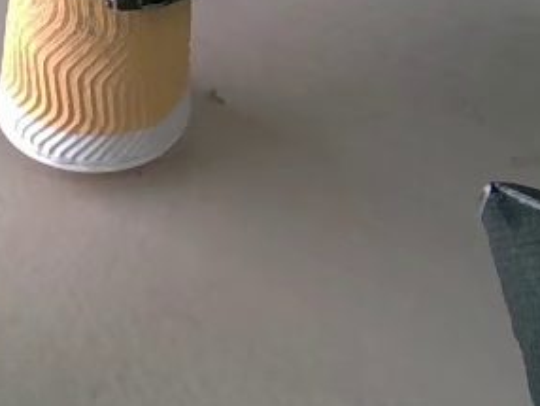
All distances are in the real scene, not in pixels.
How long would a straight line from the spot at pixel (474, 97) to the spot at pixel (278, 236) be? Roughly 123 mm.
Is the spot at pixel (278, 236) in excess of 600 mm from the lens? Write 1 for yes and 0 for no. 0
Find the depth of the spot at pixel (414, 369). I'd say 246 mm.
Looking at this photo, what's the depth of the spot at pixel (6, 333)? Roughly 220 mm.
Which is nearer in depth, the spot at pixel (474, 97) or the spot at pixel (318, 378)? The closer one is the spot at pixel (318, 378).
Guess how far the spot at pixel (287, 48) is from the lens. The depth is 333 mm.
